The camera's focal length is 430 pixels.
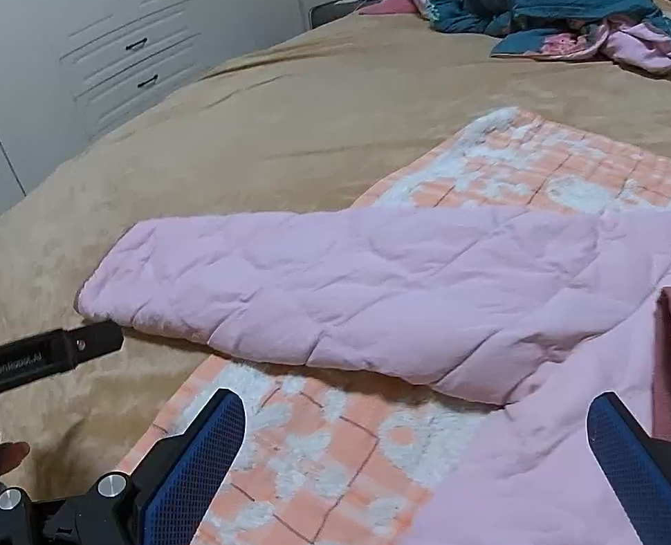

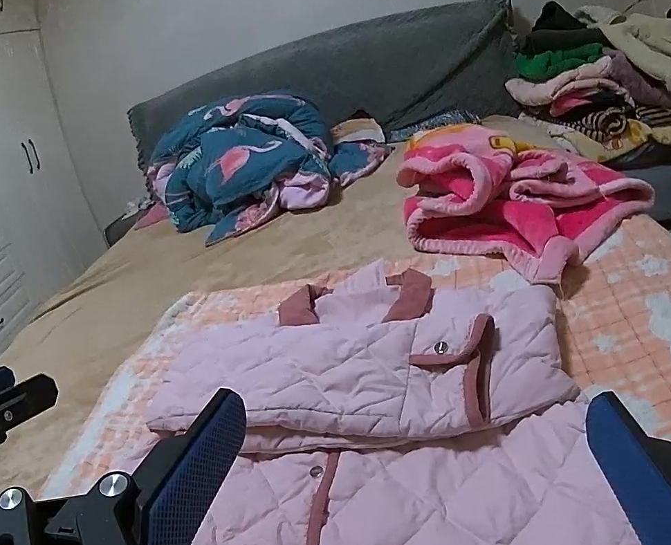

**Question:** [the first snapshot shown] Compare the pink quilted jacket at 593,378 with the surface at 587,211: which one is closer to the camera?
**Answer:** It looks like the pink quilted jacket at 593,378 is nearer.

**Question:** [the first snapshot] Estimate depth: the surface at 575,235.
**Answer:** The camera is 11.5 inches from the surface at 575,235.

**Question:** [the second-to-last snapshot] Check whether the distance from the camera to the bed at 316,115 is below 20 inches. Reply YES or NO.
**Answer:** NO

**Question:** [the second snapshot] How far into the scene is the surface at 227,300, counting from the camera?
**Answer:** That's 34.3 inches.

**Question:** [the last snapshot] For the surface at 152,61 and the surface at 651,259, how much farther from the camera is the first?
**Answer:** 68.1 inches.

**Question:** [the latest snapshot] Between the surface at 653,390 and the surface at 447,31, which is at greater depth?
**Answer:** It would be the surface at 447,31.

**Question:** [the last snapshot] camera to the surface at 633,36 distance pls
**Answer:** I'd say 47.7 inches.

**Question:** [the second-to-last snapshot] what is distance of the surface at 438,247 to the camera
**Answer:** It's roughly 12.4 inches from the lens.

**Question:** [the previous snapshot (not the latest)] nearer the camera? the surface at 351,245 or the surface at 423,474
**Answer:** That's the surface at 423,474.

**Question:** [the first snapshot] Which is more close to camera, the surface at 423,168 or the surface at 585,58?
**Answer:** Looks like the surface at 423,168.

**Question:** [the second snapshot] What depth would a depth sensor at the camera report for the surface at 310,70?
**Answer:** Its depth is about 78.5 inches.

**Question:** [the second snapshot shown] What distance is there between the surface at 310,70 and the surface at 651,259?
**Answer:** About 74.3 inches.

